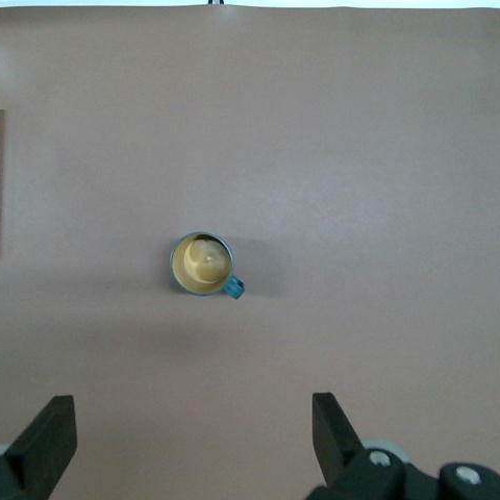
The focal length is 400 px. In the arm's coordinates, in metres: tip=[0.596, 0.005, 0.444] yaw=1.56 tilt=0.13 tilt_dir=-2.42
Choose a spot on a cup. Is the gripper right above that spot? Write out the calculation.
Cup: pixel (202, 259)
Spot straight below the gripper: (236, 286)
Gap right in the picture ≈ -0.051 m
Gap up in the picture ≈ 0.037 m
Picture right, in the arm's axes = (cos(yaw), sin(yaw)) = (cos(1.56), sin(1.56)) = (0.011, 1.000)
Picture up, in the arm's axes = (-sin(yaw), cos(yaw)) = (-1.000, 0.011)
Move = gap right * picture right + gap up * picture up = -0.051 * (0.011, 1.000) + 0.037 * (-1.000, 0.011) = (-0.038, -0.051) m
New position = tip + move = (0.596, 0.005) + (-0.038, -0.051) = (0.558, -0.046) m
Distance to move = sqrt((-0.038)^2 + (-0.051)^2) = 0.064 m
Lined up (within 0.02 m)? 0.064 >= 0.02, so no
